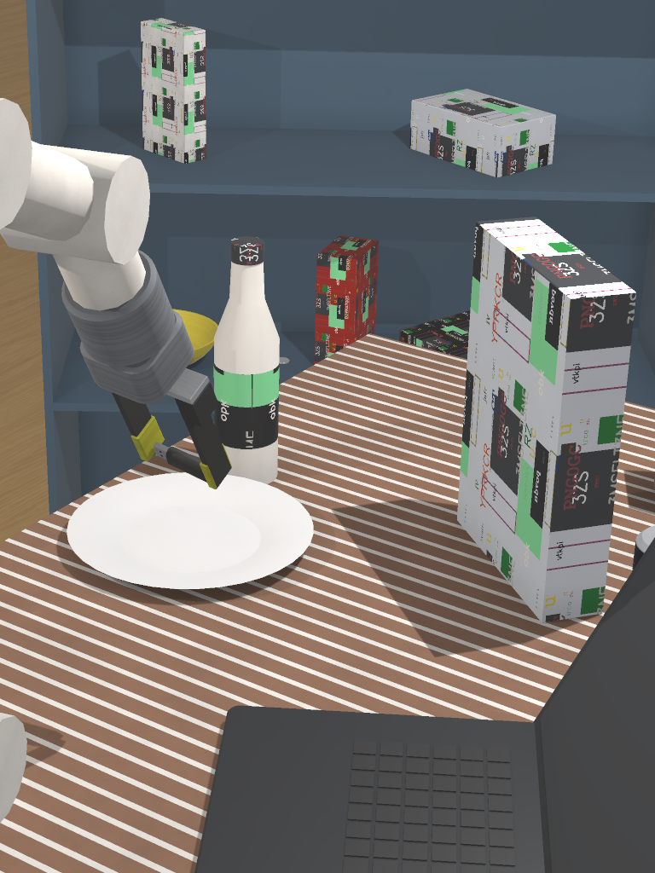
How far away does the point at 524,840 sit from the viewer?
1.191 meters

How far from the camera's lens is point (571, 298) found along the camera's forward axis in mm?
1345

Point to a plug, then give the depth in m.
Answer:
(180, 459), 1.277 m

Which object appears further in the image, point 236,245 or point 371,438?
point 371,438

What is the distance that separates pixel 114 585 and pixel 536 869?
48.8 cm

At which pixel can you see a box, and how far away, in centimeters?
[543, 413], 141.5 centimeters

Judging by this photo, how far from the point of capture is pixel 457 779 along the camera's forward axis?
1.250m

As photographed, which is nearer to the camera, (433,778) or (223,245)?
(433,778)

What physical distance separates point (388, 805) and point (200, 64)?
4.673 ft

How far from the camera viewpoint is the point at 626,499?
1.671 m

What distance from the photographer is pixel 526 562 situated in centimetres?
148.1

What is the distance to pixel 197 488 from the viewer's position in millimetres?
1644

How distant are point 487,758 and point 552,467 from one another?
0.835 feet

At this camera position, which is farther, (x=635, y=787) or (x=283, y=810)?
(x=283, y=810)

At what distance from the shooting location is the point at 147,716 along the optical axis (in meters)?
1.331

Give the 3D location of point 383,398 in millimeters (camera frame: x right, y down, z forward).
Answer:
(58, -39, 1865)

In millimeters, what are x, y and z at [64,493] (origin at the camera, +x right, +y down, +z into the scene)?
(-389, 84, 2650)

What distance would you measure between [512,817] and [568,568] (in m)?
0.289

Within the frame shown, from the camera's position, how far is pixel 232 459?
166.2 centimetres
